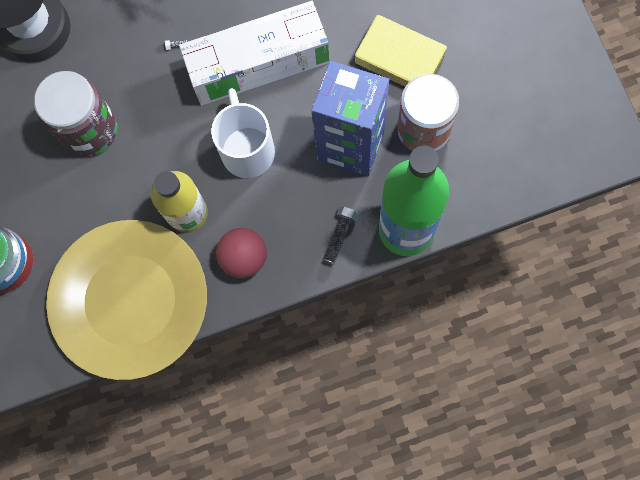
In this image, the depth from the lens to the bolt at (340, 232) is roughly 1.20 m.
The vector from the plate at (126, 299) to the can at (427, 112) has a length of 0.47 m.
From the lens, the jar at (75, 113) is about 1.15 m away.
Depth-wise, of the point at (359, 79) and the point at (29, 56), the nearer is the point at (359, 79).
